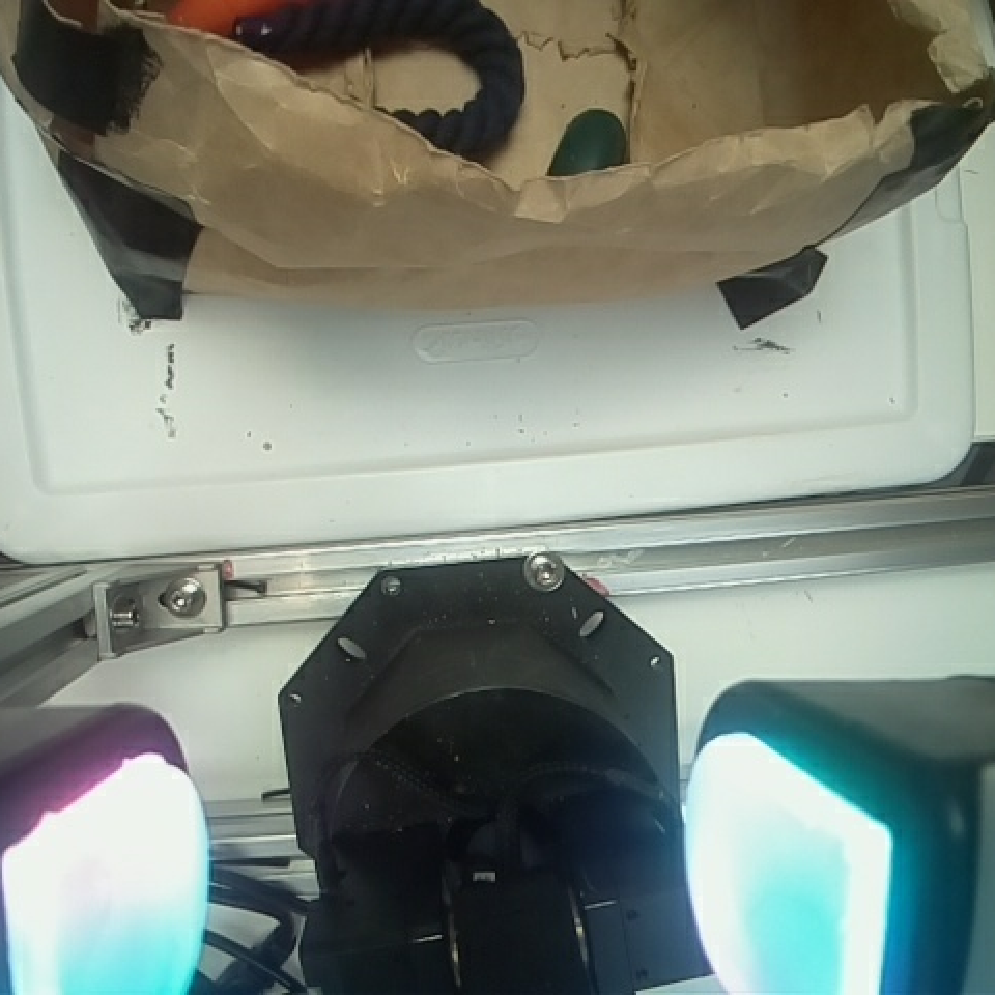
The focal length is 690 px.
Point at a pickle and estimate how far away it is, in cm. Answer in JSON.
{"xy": [587, 144], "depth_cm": 27.2}
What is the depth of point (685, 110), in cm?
27.4
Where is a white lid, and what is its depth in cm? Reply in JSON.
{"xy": [475, 413], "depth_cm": 29.2}
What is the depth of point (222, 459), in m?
0.29
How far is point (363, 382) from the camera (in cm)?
29.2
